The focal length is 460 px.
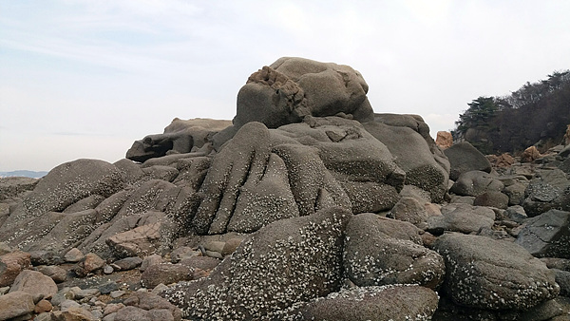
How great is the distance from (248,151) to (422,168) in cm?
621

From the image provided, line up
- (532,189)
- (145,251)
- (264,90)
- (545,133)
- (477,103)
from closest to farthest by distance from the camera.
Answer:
(145,251), (532,189), (264,90), (545,133), (477,103)

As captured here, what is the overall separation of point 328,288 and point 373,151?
7.04 meters

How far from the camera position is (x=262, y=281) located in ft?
20.0

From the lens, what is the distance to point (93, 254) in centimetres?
833

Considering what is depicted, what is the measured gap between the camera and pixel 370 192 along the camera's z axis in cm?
1203

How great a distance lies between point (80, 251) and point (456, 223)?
7448 mm

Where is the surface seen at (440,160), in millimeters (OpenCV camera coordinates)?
(5796, -18, 17109)

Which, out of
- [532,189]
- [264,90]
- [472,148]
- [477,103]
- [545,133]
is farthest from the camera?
[477,103]

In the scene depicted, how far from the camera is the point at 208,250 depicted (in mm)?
8828

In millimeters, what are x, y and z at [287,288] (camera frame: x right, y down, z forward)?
(32, 1695, 6082)

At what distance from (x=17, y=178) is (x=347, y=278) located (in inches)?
516

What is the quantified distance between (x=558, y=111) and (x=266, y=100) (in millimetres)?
35287

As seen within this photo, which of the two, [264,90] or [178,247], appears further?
[264,90]

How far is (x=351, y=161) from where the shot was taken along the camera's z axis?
40.2 ft

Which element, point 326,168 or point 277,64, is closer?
point 326,168

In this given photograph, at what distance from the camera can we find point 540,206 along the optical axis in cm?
1011

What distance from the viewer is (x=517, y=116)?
45375 mm

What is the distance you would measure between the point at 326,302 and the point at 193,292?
199cm

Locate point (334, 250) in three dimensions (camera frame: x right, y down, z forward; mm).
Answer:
(715, 1286, 6570)

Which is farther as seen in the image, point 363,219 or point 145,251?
point 145,251

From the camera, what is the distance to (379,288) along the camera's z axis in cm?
552

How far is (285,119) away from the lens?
15.1 m
